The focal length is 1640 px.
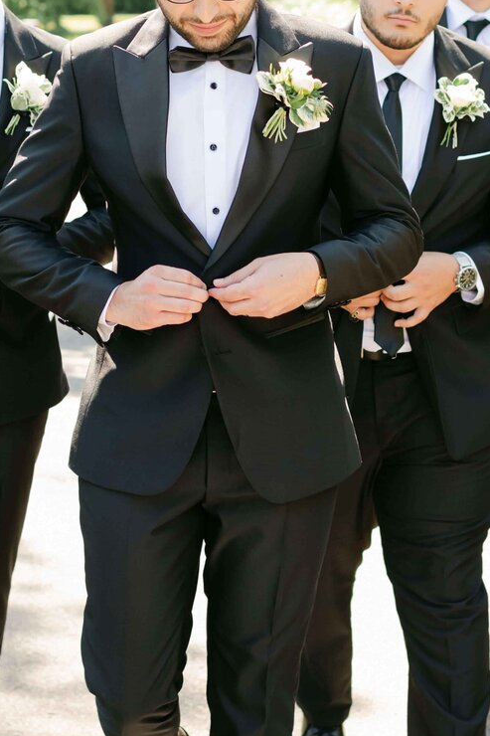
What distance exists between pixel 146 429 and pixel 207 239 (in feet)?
1.44

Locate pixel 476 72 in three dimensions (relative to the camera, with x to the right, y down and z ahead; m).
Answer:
(0.62, -0.79, 4.37)

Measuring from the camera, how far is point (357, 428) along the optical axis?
173 inches

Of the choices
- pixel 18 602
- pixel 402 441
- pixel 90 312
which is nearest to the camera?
pixel 90 312

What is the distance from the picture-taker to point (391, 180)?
3.71 m

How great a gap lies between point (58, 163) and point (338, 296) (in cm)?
70

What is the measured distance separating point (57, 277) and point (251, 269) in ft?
1.58

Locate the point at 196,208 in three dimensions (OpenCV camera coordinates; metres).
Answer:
(-0.11, -0.35, 3.57)

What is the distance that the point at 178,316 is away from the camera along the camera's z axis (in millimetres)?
3345

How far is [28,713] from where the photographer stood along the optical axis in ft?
18.1

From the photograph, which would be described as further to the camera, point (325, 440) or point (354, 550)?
point (354, 550)

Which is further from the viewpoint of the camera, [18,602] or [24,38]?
[18,602]

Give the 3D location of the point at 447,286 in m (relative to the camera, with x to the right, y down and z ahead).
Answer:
(0.51, -0.21, 4.15)

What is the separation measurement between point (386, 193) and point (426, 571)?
1195 mm

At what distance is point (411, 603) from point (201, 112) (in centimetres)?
158

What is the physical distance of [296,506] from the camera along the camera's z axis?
368 centimetres

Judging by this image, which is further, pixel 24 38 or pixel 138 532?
pixel 24 38

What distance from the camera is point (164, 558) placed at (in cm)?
373

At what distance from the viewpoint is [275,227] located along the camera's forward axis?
3.59 meters

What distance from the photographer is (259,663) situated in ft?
12.2

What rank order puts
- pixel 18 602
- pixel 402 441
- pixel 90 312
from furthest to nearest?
pixel 18 602 → pixel 402 441 → pixel 90 312

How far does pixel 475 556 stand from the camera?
14.5 ft

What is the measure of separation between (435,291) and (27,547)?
3604 mm
